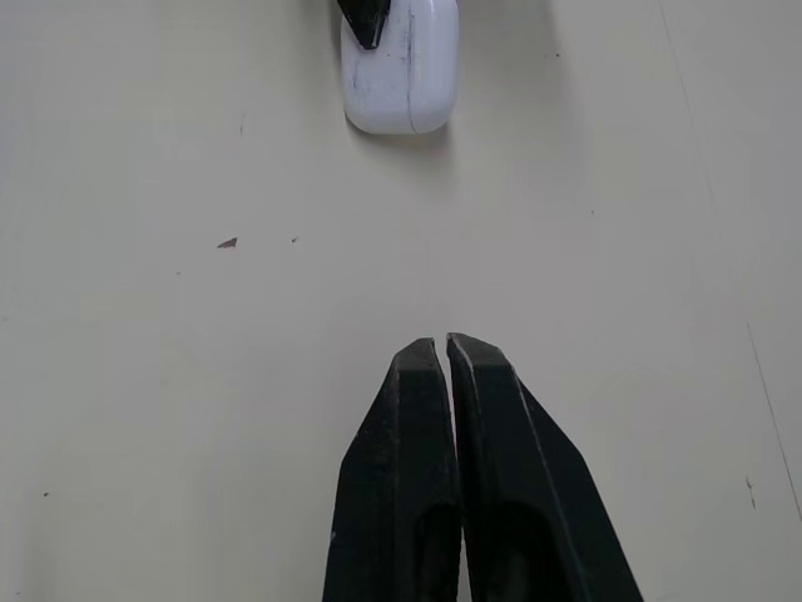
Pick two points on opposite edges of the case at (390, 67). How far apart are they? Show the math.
Physical size ≈ 4.2 cm
Opposite edges: (341, 67), (456, 67)
Apparent size = 456 - 341 = 115 px
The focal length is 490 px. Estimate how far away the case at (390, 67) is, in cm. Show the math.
Depth = focal length × physical size / apparent size = 490 × 4.2 / 115 = 17.9 cm
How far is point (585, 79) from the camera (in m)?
0.234
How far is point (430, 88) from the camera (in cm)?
17.1
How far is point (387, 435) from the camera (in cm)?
6.8
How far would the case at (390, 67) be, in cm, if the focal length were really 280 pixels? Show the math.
Depth = focal length × physical size / apparent size = 280 × 4.2 / 115 = 10.2 cm
